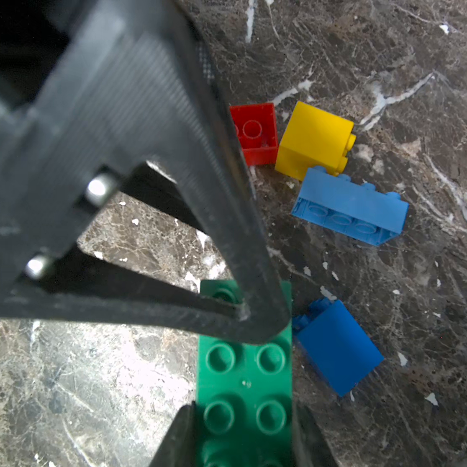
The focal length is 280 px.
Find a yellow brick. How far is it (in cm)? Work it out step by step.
Position in the image: (319, 138)
Opposite edges: (284, 134), (347, 159)
Size in pixels = √((347 - 284)² + (159 - 134)²) = 68 px
True size ≈ 4.2 cm
Distance from the camera = focal length · true size / size in pixels = 280 · 4.2 / 68 = 17.3 cm
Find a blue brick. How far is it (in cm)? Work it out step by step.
Position in the image: (363, 213)
Opposite edges: (301, 188), (403, 225)
Size in pixels = √((403 - 301)² + (225 - 188)²) = 109 px
True size ≈ 6.3 cm
Distance from the camera = focal length · true size / size in pixels = 280 · 6.3 / 109 = 16.2 cm
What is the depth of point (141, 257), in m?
0.199
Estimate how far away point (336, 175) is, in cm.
18.1
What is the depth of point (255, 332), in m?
0.085
